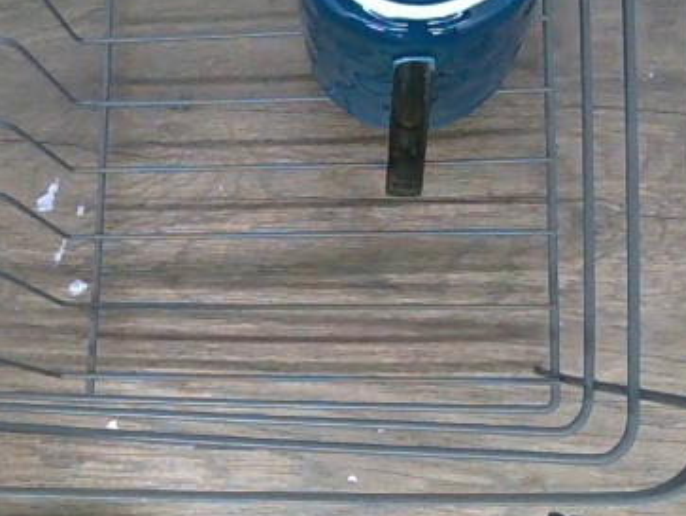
Camera-to-pixel (656, 333) range?
roughly 32.7 cm
the camera and pixel (664, 210) less than 20 cm apart?
no
How far is pixel (414, 515) from where the picture was taken?
roughly 31.5 cm
What's the depth to pixel (560, 269)?
roughly 33.2 cm
How far away does pixel (208, 135) sit from the point where this was shot?
roughly 34.0 cm
What is the Euclidean distance between pixel (569, 259) and pixel (656, 333)?
roughly 4.7 cm
If you measured straight from pixel (414, 515) to pixel (664, 210) with a ruler, what would you get?
roughly 16.9 cm
